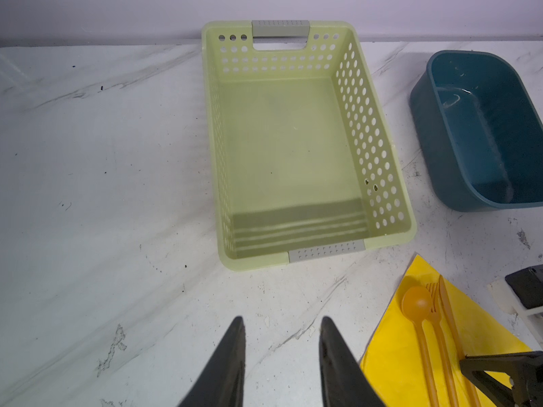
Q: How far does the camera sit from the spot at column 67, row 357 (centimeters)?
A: 26
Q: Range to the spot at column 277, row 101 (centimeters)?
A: 36
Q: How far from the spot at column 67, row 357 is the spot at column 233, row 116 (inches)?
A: 13
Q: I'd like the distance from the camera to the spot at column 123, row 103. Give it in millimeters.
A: 348
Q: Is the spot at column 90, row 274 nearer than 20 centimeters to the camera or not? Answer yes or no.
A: No.
